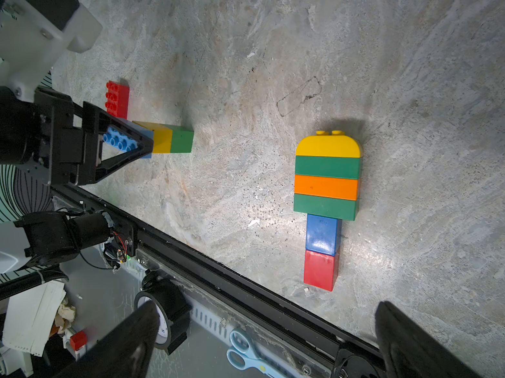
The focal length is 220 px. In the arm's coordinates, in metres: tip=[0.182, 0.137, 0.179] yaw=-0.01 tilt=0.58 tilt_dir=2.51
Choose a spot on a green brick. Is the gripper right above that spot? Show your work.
Green brick: at (339, 208)
Going straight down, the gripper lands at: (332, 226)
Gap right in the image ≈ 0.005 m
Gap up in the image ≈ 0.017 m
Image right, in the arm's axes = (cos(yaw), sin(yaw)) = (cos(-0.01), sin(-0.01)) = (1.000, -0.010)
Image up, in the arm's axes = (-sin(yaw), cos(yaw)) = (0.010, 1.000)
Move = gap right × image right + gap up × image up = 0.005 × (1.000, -0.010) + 0.017 × (0.010, 1.000) = (0.005, 0.017) m
New position = tip + move = (0.182, 0.137) + (0.005, 0.017) = (0.187, 0.154) m
Distance to move = √(0.005² + 0.017²) = 0.018 m
Lined up (within 0.02 m)? 0.018 < 0.02, so yes
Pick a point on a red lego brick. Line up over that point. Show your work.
Red lego brick: at (321, 263)
Going straight down, the gripper lands at: (332, 226)
Gap right in the image ≈ -0.011 m
Gap up in the image ≈ -0.041 m
Image right, in the arm's axes = (cos(yaw), sin(yaw)) = (cos(-0.01), sin(-0.01)) = (1.000, -0.010)
Image up, in the arm's axes = (-sin(yaw), cos(yaw)) = (0.010, 1.000)
Move = gap right × image right + gap up × image up = -0.011 × (1.000, -0.010) + (-0.041) × (0.010, 1.000) = (-0.011, -0.041) m
New position = tip + move = (0.182, 0.137) + (-0.011, -0.041) = (0.171, 0.096) m
Distance to move = √((-0.011)² + (-0.041)²) = 0.042 m
Lined up before moving (within 0.02 m)? 0.042 ≥ 0.02, so no
